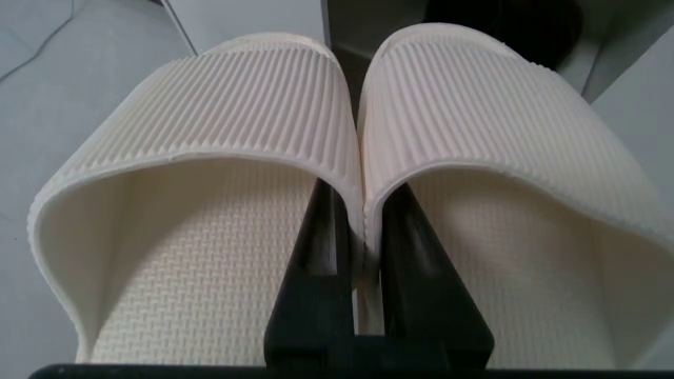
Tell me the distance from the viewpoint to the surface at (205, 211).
8.6 in.
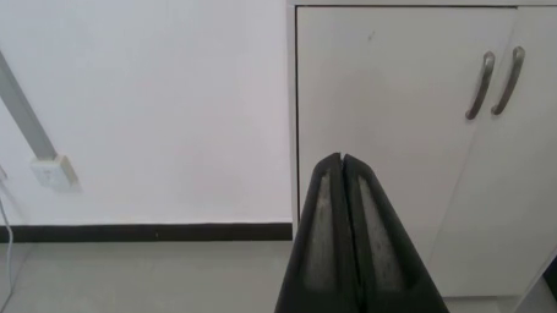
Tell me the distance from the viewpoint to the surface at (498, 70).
19.3 in.
